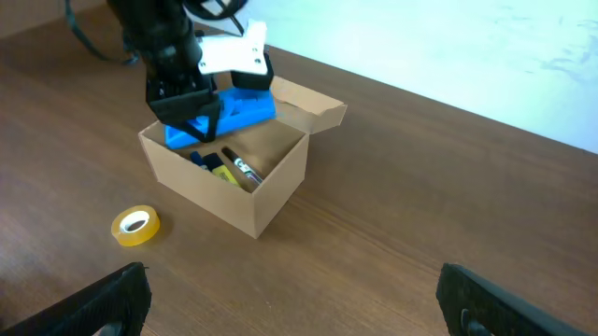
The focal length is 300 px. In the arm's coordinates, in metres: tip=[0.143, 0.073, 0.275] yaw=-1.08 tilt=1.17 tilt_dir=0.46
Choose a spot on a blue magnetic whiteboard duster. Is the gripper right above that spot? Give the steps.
Blue magnetic whiteboard duster: pixel (246, 104)
Where the gripper would land: below the image
Gap right in the image: about -0.057 m
Gap up in the image: about 0.280 m
Image right, in the arm's axes = (cos(yaw), sin(yaw)) = (cos(-1.08), sin(-1.08)) = (0.471, -0.882)
Image up, in the arm's axes = (-sin(yaw), cos(yaw)) = (0.882, 0.471)
Move = gap right * image right + gap up * image up = -0.057 * (0.471, -0.882) + 0.280 * (0.882, 0.471) = (0.220, 0.182) m
Goal = tip + move = (0.143, 0.073) + (0.220, 0.182) = (0.363, 0.255) m
Length of the move = sqrt(0.220^2 + 0.182^2) = 0.286 m
Lined up (within 0.02 m)? 0.286 >= 0.02, so no
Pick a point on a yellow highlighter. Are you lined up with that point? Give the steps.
Yellow highlighter: pixel (212, 161)
Where the gripper would land: below the image
Gap right in the image: about -0.125 m
Gap up in the image: about 0.306 m
Image right, in the arm's axes = (cos(yaw), sin(yaw)) = (cos(-1.08), sin(-1.08)) = (0.471, -0.882)
Image up, in the arm's axes = (-sin(yaw), cos(yaw)) = (0.882, 0.471)
Move = gap right * image right + gap up * image up = -0.125 * (0.471, -0.882) + 0.306 * (0.882, 0.471) = (0.211, 0.254) m
Goal = tip + move = (0.143, 0.073) + (0.211, 0.254) = (0.354, 0.327) m
Length of the move = sqrt(0.211^2 + 0.254^2) = 0.330 m
Lined up (within 0.02 m)? 0.330 >= 0.02, so no
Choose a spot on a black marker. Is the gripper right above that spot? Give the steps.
Black marker: pixel (249, 173)
Where the gripper would land: below the image
Gap right in the image: about -0.060 m
Gap up in the image: about 0.284 m
Image right, in the arm's axes = (cos(yaw), sin(yaw)) = (cos(-1.08), sin(-1.08)) = (0.471, -0.882)
Image up, in the arm's axes = (-sin(yaw), cos(yaw)) = (0.882, 0.471)
Move = gap right * image right + gap up * image up = -0.060 * (0.471, -0.882) + 0.284 * (0.882, 0.471) = (0.222, 0.187) m
Goal = tip + move = (0.143, 0.073) + (0.222, 0.187) = (0.365, 0.260) m
Length of the move = sqrt(0.222^2 + 0.187^2) = 0.290 m
Lined up (within 0.02 m)? 0.290 >= 0.02, so no
